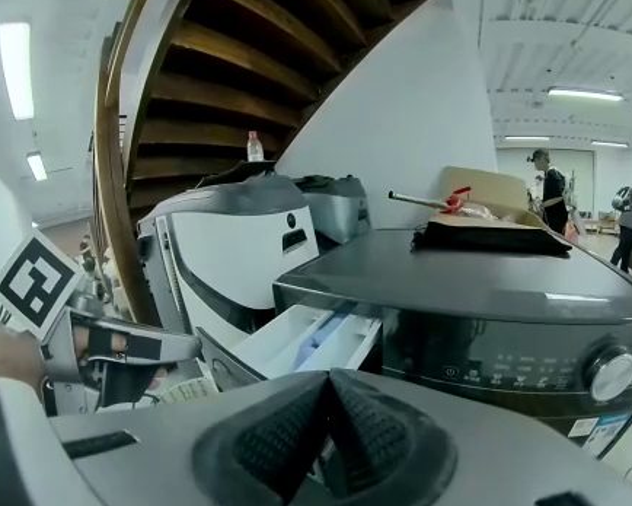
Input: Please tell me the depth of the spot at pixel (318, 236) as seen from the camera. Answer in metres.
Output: 1.299
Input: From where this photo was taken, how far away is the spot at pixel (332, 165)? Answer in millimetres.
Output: 1702
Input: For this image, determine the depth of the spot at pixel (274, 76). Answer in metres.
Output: 1.161
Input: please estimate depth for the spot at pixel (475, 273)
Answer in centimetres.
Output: 28.3
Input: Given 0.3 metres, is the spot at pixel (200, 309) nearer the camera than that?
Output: No
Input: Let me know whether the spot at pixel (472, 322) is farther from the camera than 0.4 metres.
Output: No
